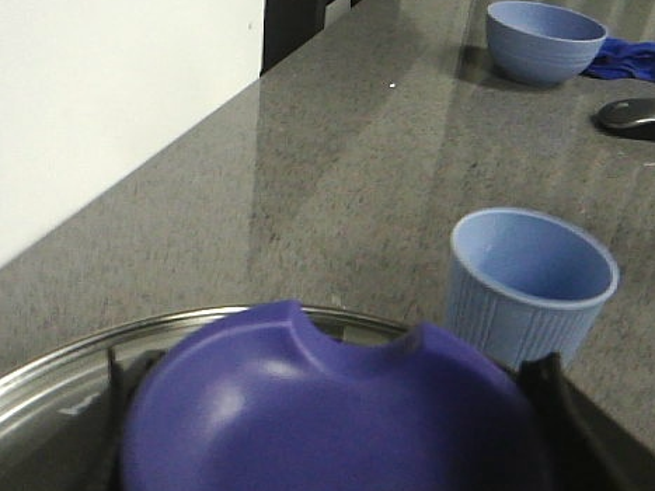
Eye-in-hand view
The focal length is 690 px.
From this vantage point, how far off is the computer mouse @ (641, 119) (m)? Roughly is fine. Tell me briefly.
Roughly 0.71 m.
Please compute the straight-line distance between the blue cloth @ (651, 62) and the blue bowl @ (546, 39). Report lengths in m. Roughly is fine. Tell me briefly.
I'd say 0.22 m.
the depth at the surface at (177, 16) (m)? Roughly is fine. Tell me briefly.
The surface at (177, 16) sits about 0.55 m away.
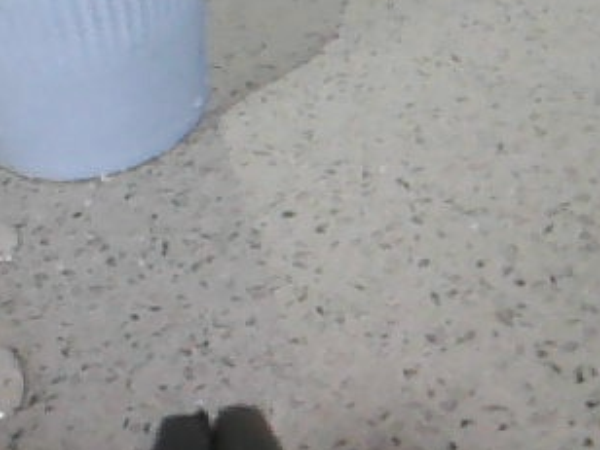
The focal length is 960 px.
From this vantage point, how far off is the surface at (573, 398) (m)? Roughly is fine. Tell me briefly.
Roughly 0.16 m.
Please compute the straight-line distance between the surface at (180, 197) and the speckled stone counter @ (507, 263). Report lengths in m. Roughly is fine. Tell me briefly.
I'd say 0.07 m.
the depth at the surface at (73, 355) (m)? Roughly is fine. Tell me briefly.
The surface at (73, 355) sits about 0.18 m away.
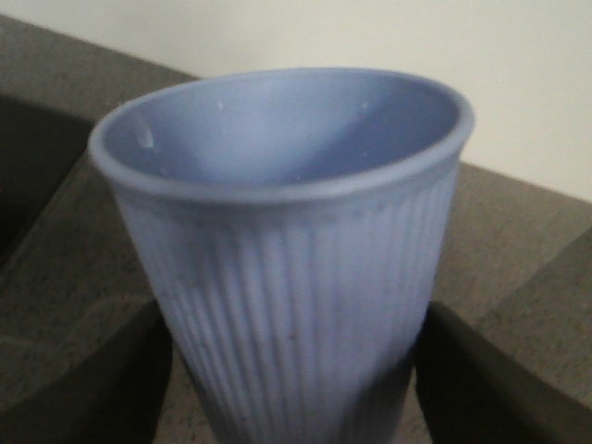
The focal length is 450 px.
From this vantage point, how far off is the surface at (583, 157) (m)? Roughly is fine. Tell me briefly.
Roughly 0.46 m.
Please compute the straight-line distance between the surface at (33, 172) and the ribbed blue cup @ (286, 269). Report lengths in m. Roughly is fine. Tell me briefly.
I'd say 0.25 m.
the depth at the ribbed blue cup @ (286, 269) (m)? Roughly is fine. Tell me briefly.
The ribbed blue cup @ (286, 269) sits about 0.07 m away.
